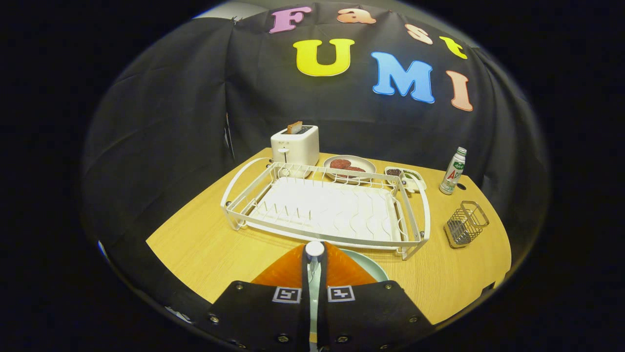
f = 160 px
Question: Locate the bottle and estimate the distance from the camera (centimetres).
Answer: x=453, y=171, 41.2 centimeters

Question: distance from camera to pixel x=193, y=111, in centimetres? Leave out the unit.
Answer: 56.7

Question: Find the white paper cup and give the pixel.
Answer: Not in frame

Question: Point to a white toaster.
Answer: x=295, y=145

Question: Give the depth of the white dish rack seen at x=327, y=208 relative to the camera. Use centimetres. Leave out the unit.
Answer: 40.9

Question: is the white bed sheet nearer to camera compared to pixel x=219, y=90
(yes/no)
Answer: White bed sheet not found

